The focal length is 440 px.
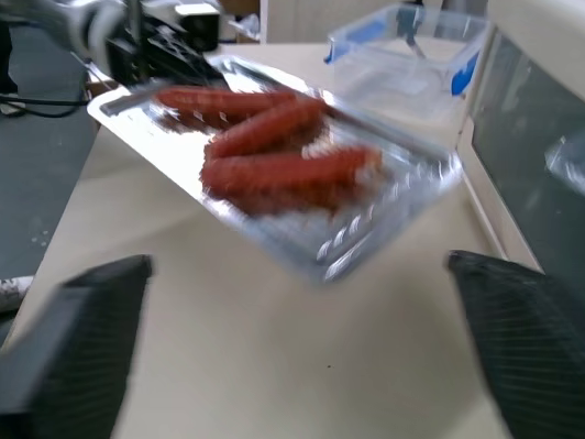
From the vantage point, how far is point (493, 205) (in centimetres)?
30.9

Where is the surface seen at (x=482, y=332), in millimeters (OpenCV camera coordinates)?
(39, 23, 88)

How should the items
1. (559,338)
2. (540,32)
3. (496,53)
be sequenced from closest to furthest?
(559,338)
(540,32)
(496,53)

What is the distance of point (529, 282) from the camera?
76 mm

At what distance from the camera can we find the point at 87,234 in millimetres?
328

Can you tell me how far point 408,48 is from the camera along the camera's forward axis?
2.134ft

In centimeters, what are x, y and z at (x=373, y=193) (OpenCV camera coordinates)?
(4.7, -1.5, 25.4)

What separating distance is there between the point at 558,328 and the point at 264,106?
26.2cm

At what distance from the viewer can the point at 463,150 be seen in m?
0.361

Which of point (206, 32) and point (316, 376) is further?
point (206, 32)

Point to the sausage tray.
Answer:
(378,205)

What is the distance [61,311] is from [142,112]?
0.909 ft

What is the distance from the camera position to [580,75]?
0.167 m

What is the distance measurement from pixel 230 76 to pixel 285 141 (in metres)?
0.098

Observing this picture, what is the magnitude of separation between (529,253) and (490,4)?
143mm

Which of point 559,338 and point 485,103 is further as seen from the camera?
point 485,103

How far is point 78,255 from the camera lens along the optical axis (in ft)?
1.017

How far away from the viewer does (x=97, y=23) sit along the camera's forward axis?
33.2 centimetres
